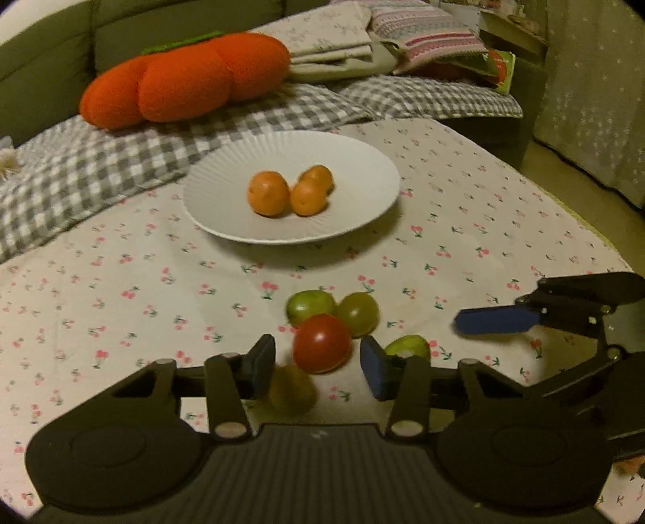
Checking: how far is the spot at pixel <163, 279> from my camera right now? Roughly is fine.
233 millimeters

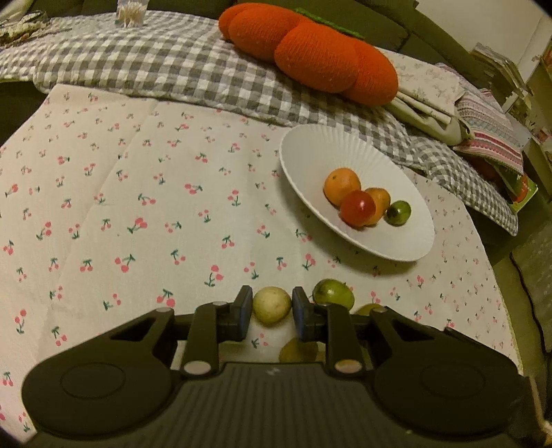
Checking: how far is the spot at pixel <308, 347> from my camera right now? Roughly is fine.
155 millimeters

